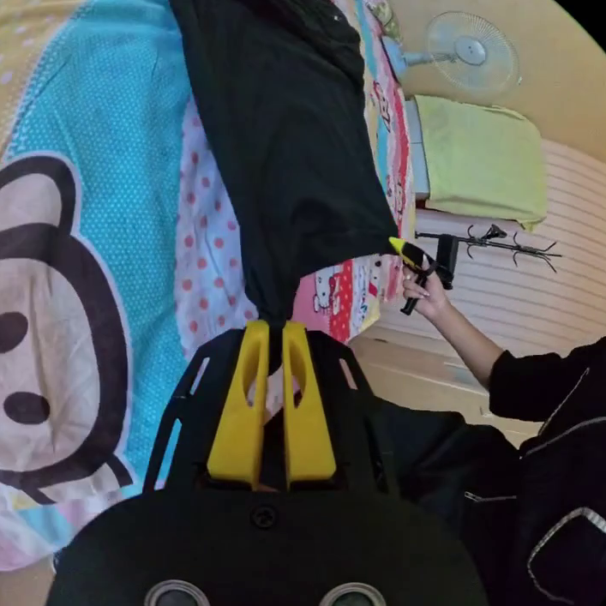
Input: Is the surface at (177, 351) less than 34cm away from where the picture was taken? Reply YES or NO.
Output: YES
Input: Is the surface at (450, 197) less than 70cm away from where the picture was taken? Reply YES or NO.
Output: NO
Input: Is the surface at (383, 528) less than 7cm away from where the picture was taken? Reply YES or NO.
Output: YES
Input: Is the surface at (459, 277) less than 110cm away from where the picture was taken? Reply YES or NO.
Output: NO
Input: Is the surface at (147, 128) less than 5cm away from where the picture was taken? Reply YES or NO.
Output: NO
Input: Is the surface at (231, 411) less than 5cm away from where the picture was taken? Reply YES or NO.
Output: NO
